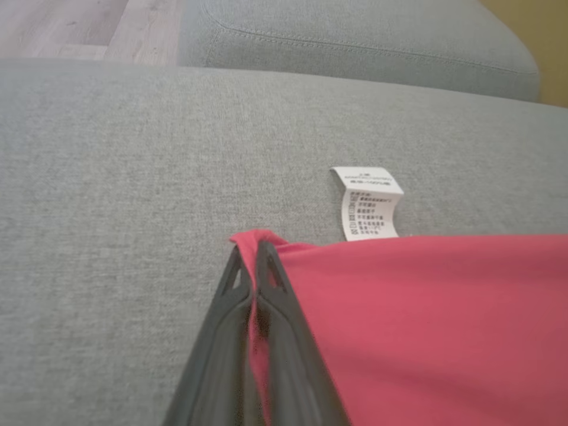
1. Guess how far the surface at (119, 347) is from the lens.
Looks like 8.5 cm.
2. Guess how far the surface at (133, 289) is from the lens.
Looks like 9.7 cm.
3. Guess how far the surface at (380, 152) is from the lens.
Looks like 17.3 cm.
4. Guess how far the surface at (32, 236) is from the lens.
Looks like 10.1 cm.
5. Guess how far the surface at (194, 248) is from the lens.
Looks like 11.2 cm.
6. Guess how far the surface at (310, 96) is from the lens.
Looks like 20.7 cm.
